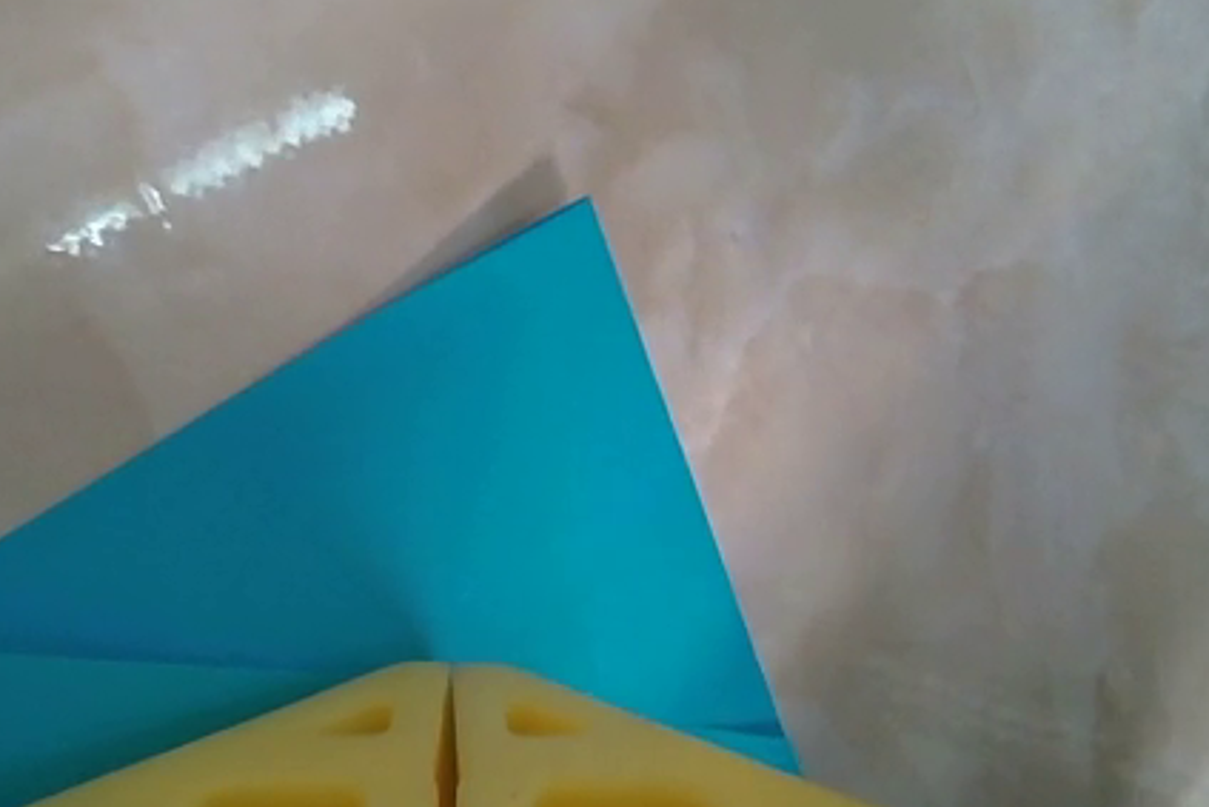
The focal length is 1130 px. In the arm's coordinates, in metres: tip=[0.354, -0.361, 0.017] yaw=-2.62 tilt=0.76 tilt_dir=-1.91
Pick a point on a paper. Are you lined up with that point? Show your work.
Paper: pixel (372, 469)
Spot straight below the gripper: (432, 708)
Error right in the image ≈ -0.006 m
Error up in the image ≈ 0.021 m
Image right, in the arm's axes = (cos(yaw), sin(yaw)) = (cos(-2.62), sin(-2.62)) = (-0.867, -0.498)
Image up, in the arm's axes = (-sin(yaw), cos(yaw)) = (0.498, -0.867)
Move = error right × image right + error up × image up = -0.006 × (-0.867, -0.498) + 0.021 × (0.498, -0.867) = (0.016, -0.015) m
New position = tip + move = (0.354, -0.361) + (0.016, -0.015) = (0.370, -0.376) m
Length of the move = √(0.016² + (-0.015)²) = 0.022 m
Lined up (within 0.02 m)? 0.022 ≥ 0.02, so no
